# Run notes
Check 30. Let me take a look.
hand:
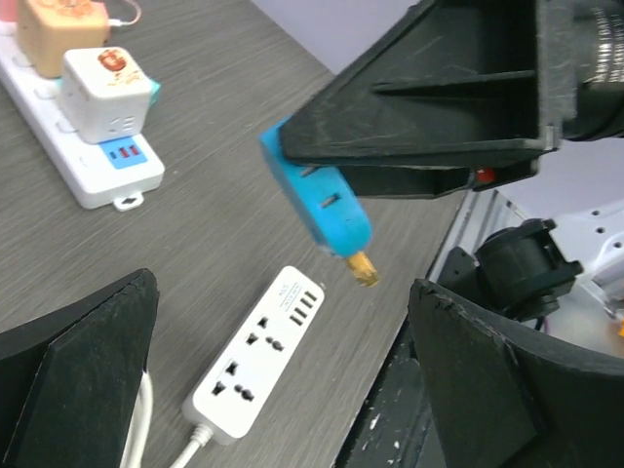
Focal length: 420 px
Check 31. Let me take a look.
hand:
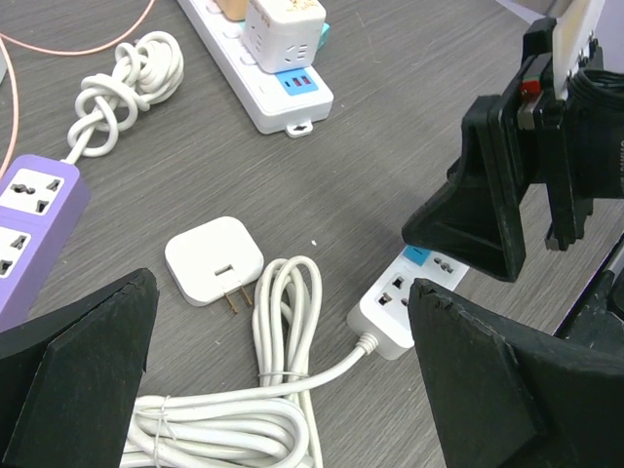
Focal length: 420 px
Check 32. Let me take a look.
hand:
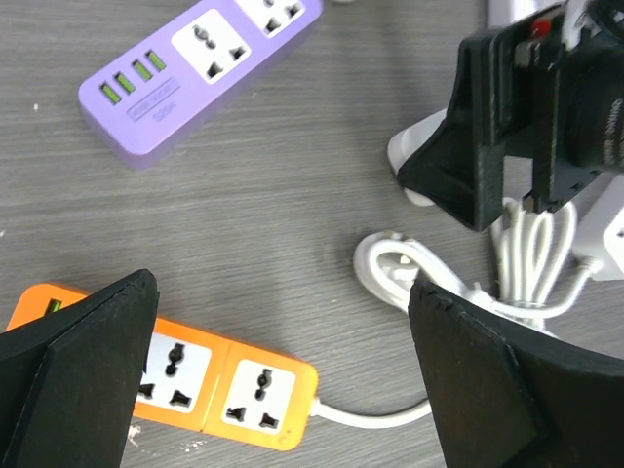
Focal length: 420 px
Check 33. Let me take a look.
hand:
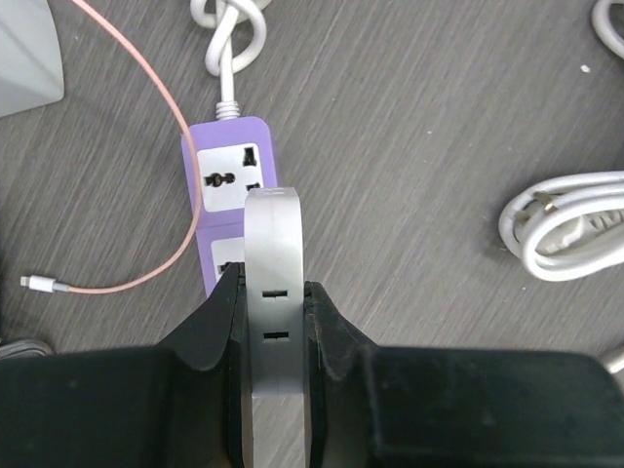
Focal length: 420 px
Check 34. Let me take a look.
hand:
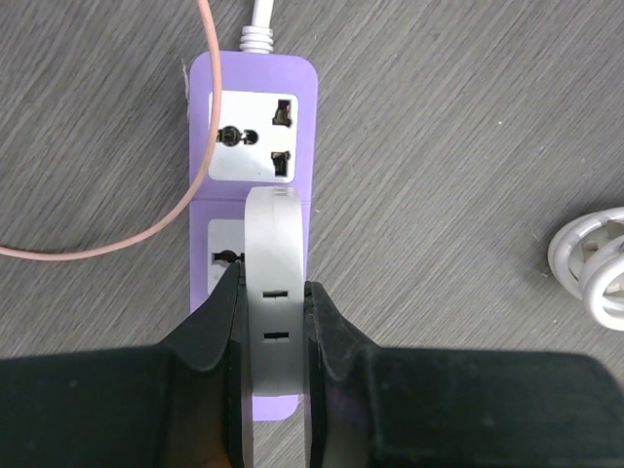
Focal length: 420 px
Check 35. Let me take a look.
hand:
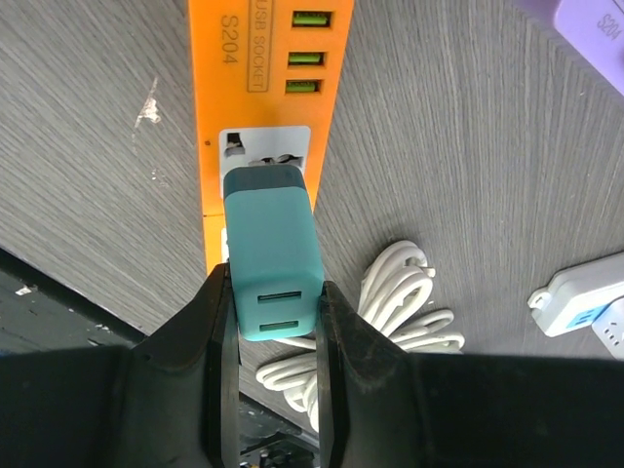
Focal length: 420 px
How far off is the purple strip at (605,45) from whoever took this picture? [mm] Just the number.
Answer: 167
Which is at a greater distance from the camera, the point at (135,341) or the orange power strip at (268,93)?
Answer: point at (135,341)
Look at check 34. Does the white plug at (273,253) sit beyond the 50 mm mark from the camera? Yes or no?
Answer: yes
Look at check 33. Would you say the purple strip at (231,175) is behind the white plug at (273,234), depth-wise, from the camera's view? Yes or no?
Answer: yes
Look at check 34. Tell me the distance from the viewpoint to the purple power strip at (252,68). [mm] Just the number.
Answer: 155
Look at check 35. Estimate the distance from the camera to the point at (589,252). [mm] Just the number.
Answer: 374
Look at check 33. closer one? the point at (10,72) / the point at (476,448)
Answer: point at (476,448)
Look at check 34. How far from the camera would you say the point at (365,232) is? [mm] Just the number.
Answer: 209
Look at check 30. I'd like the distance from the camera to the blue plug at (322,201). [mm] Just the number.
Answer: 145
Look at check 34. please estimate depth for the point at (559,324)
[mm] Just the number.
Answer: 238
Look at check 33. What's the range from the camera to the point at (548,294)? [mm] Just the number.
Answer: 270
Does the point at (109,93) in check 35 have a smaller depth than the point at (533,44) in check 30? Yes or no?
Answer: no
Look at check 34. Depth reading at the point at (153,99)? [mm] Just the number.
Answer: 181
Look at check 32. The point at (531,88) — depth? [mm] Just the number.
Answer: 205
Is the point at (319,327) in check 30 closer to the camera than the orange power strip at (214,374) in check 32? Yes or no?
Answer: no
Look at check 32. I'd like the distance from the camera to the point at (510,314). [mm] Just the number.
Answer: 292
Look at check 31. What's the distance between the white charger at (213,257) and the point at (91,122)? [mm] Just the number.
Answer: 151
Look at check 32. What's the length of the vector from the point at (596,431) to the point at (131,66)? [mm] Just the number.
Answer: 243
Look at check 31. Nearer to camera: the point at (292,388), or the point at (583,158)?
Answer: point at (583,158)
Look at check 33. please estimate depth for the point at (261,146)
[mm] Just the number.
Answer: 225
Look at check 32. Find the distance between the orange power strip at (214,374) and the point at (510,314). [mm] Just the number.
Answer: 201
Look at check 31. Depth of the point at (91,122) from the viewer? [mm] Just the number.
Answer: 330
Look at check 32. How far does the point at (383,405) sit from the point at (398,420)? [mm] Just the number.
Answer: 13
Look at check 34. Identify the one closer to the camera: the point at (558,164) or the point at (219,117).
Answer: point at (219,117)
